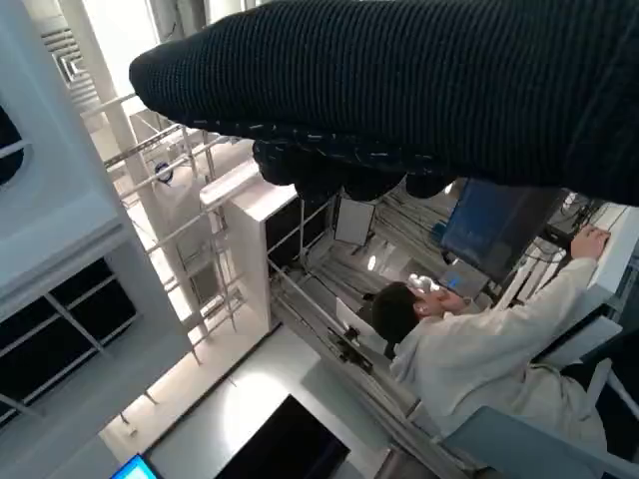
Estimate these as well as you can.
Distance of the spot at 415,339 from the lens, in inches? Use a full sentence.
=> From where the picture was taken, the spot at 415,339 is about 45.0 in away.
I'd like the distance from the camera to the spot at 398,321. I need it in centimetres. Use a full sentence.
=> The spot at 398,321 lies at roughly 120.9 cm from the camera.
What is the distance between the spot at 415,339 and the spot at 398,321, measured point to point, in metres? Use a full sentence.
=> A string stretched from the spot at 415,339 to the spot at 398,321 would measure 0.084 m.
